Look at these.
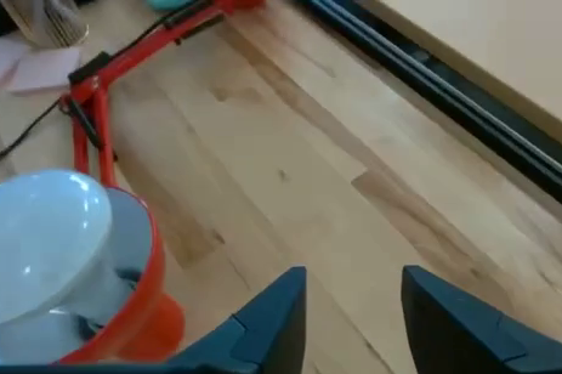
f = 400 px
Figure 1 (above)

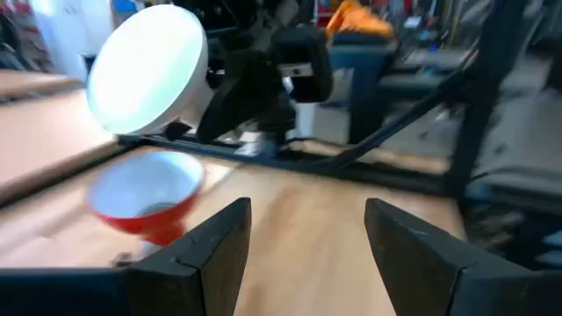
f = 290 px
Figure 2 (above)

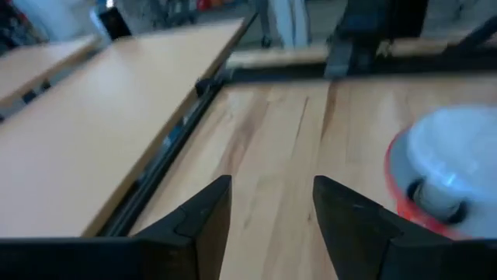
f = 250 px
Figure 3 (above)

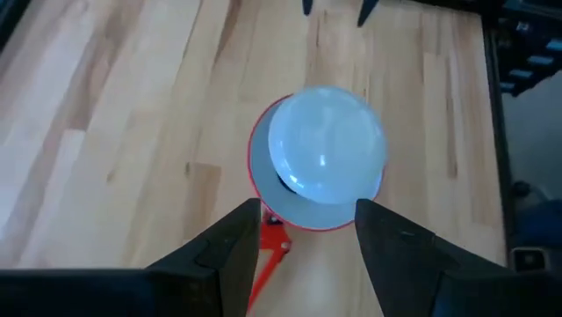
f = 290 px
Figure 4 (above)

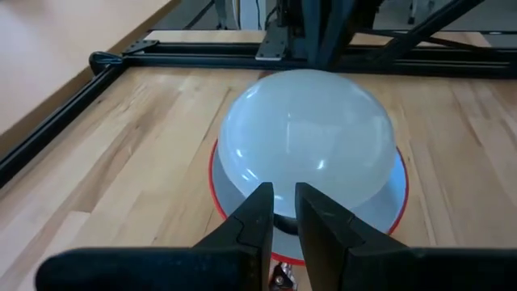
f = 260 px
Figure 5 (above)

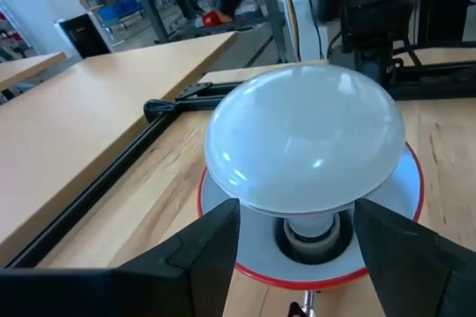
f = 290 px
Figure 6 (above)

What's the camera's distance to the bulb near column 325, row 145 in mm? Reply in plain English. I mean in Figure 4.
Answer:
The depth is 213 mm.
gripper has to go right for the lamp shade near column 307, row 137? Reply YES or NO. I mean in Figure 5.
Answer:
YES.
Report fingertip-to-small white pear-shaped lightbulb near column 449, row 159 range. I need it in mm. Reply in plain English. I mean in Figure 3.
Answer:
It measures 170 mm.
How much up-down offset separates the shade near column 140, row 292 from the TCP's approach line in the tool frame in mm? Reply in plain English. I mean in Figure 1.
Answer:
About 54 mm down.
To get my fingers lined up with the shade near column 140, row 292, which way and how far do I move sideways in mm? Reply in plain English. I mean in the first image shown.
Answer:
My estimate is 111 mm left.
